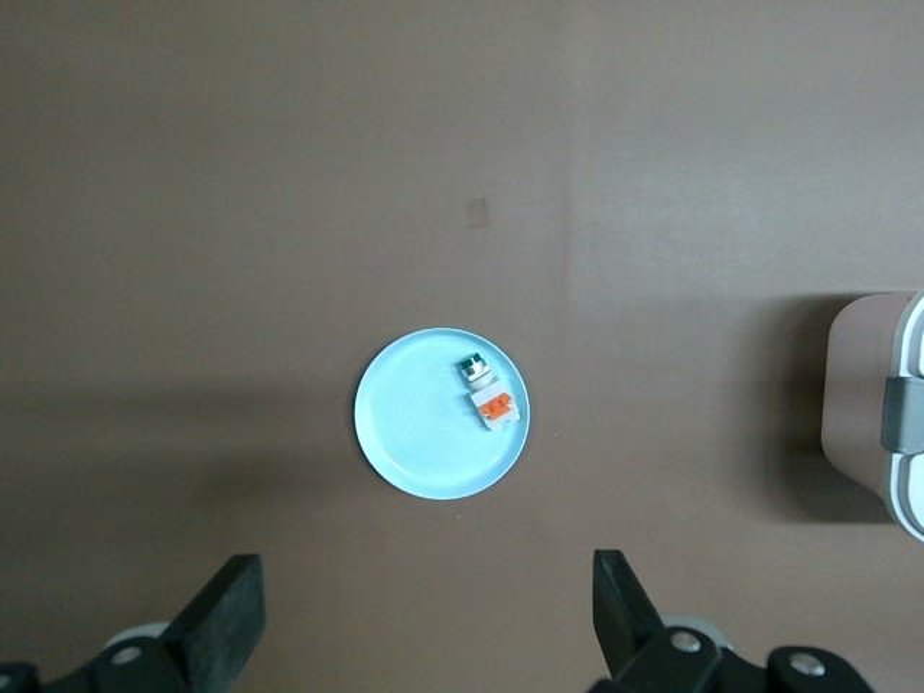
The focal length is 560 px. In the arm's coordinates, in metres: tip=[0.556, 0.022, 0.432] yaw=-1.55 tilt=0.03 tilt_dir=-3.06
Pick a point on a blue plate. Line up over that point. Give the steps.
Blue plate: pixel (422, 432)
Going straight down, the gripper lands at: (457, 364)
Error right in the picture: about -0.040 m
Error up in the picture: about -0.073 m
Picture right, in the arm's axes = (cos(yaw), sin(yaw)) = (cos(-1.55), sin(-1.55)) = (0.021, -1.000)
Picture up, in the arm's axes = (-sin(yaw), cos(yaw)) = (1.000, 0.021)
Move = error right * picture right + error up * picture up = -0.040 * (0.021, -1.000) + (-0.073) * (1.000, 0.021) = (-0.074, 0.038) m
Target = tip + move = (0.556, 0.022) + (-0.074, 0.038) = (0.482, 0.060) m
Length of the move = sqrt((-0.074)^2 + 0.038^2) = 0.083 m
Lined up before moving (within 0.02 m)? 0.083 >= 0.02, so no
